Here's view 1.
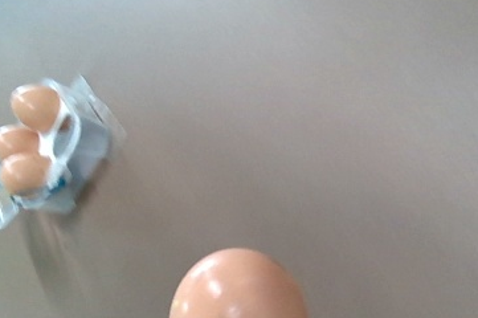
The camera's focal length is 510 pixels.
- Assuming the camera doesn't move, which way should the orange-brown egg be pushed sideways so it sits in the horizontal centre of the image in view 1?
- Right.
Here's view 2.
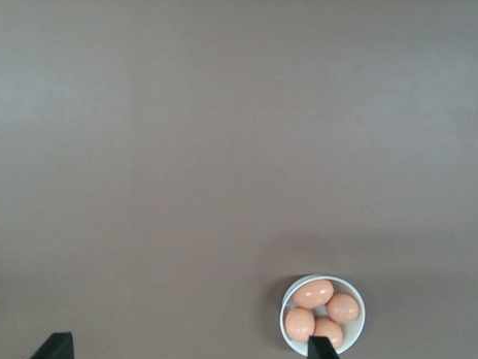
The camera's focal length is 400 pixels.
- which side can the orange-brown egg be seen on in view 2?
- Right.
